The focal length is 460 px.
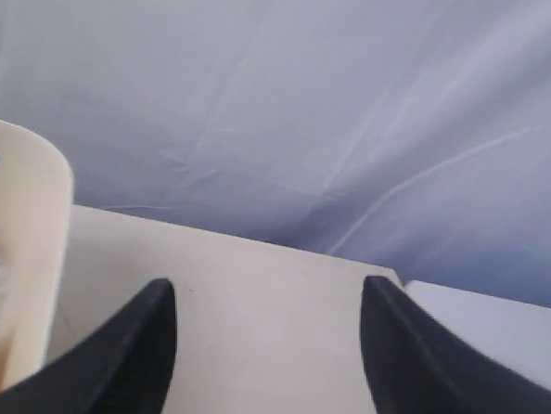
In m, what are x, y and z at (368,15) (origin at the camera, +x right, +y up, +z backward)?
(0.104, 0.214, -0.506)

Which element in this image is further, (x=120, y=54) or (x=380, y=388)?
(x=120, y=54)

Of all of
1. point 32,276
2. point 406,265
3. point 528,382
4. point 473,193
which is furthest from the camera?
point 406,265

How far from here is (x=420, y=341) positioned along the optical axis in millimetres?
85

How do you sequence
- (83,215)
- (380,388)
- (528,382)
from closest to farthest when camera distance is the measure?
(528,382), (380,388), (83,215)

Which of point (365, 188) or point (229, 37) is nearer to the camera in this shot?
point (229, 37)

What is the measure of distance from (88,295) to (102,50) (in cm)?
26.6

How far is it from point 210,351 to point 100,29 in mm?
356

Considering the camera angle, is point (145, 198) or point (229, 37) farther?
point (145, 198)

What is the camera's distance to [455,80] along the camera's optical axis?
0.58 metres

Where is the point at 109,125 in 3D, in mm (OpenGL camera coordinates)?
(-210, 103, -575)

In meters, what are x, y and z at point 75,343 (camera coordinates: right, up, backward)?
(-0.172, -0.118, -0.400)

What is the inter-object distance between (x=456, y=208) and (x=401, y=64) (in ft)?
1.03

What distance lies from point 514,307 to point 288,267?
44.8cm

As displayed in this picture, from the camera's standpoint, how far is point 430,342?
0.08 meters

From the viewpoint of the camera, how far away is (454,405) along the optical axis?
66 millimetres

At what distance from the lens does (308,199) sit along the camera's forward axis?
2.329 ft

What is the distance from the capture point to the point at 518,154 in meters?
0.70

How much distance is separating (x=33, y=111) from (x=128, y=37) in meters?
0.16

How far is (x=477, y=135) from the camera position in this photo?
0.66 meters

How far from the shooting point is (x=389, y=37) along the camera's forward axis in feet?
1.73

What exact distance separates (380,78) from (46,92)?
402 mm

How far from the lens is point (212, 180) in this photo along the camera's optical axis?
2.173 feet
